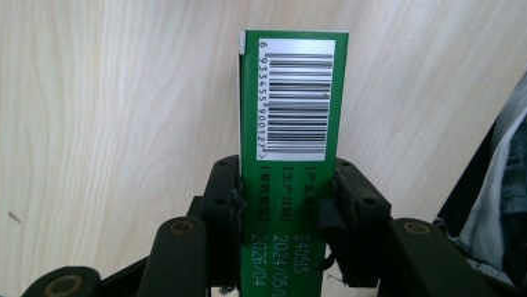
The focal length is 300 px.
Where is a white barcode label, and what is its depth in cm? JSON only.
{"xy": [297, 60], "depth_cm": 8.1}
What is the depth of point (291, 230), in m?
0.095
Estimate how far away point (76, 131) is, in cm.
26.8
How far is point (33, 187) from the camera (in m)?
0.290
